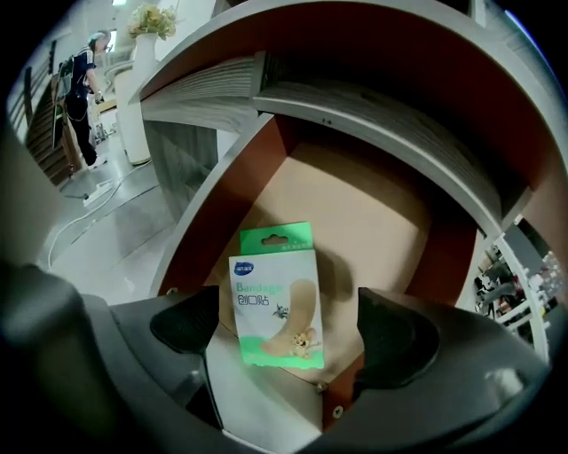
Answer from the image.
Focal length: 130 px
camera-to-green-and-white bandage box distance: 0.097 meters
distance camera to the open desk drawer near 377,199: 0.115 meters
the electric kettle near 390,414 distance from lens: can't see any electric kettle
